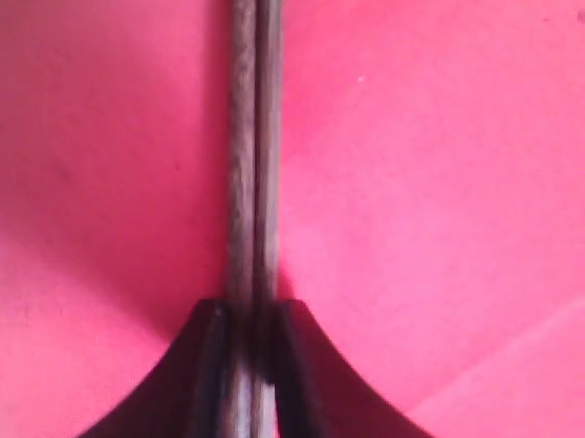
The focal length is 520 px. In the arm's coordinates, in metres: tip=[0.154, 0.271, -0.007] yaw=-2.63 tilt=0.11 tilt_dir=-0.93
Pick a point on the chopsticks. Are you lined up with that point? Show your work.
Chopsticks: pixel (255, 122)
Spot straight below the gripper: (245, 331)
Gap right in the picture ~ 0.001 m
Gap up in the picture ~ 0.049 m
Picture right, in the arm's axes = (cos(yaw), sin(yaw)) = (cos(-2.63), sin(-2.63)) = (-0.872, -0.490)
Picture up, in the arm's axes = (-sin(yaw), cos(yaw)) = (0.490, -0.872)
Move = gap right * picture right + gap up * picture up = 0.001 * (-0.872, -0.490) + 0.049 * (0.490, -0.872) = (0.023, -0.043) m
Goal = tip + move = (0.154, 0.271) + (0.023, -0.043) = (0.177, 0.228) m
Length of the move = sqrt(0.023**2 + (-0.043)**2) = 0.049 m
Lined up (within 0.02 m)? 0.049 >= 0.02, so no
